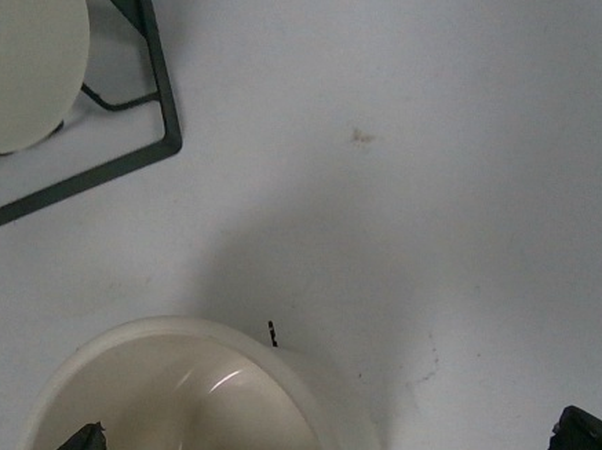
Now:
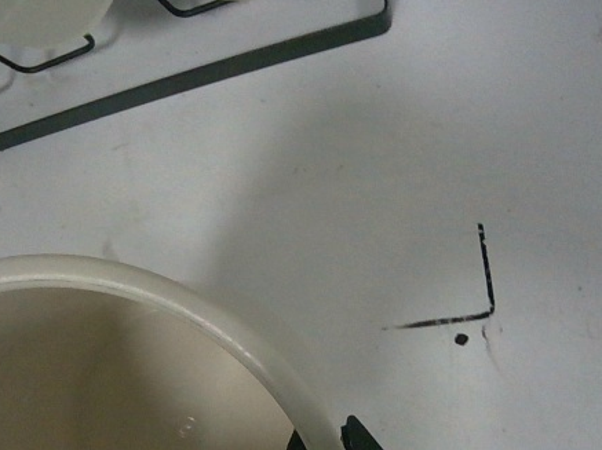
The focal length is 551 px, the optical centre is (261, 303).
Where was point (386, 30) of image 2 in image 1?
[178, 150]
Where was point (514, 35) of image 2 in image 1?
[284, 146]
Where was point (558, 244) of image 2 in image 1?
[338, 334]
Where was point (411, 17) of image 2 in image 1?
[198, 137]
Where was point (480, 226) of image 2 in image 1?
[270, 324]
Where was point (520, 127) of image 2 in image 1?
[295, 228]
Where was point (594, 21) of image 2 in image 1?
[347, 129]
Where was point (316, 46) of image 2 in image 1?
[119, 170]
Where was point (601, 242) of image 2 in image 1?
[374, 330]
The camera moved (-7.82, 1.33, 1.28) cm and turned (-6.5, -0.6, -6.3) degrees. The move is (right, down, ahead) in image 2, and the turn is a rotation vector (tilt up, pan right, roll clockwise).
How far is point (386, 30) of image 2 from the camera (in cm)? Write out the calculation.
In image 1: (178, 150)
Lens distortion: small
Without the rotation = (178, 150) rotated by (6.5, 0.6, 6.3) degrees = (202, 72)
Disparity in x = 202 - 386 = -184 px
Pixels from centre = 202 - 261 = -59 px
Depth = (focal length × move right - pixels from centre × move ahead) / disparity = (551 × (-7.82) - (-59) × 1.28) / (-184) = (-4308.82 - (-75.52)) / (-184) = -4233.3 / (-184) = 23.0 cm
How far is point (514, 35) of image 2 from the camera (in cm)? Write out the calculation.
In image 1: (284, 146)
Lens distortion: small
Without the rotation = (284, 146) rotated by (6.5, 0.6, 6.3) degrees = (312, 80)
Disparity in x = 312 - 514 = -202 px
Pixels from centre = 312 - 261 = 51 px
Depth = (focal length × move right - pixels from centre × move ahead) / disparity = (551 × (-7.82) - 51 × 1.28) / (-202) = (-4308.82 - 65.28) / (-202) = -4374.1 / (-202) = 21.7 cm
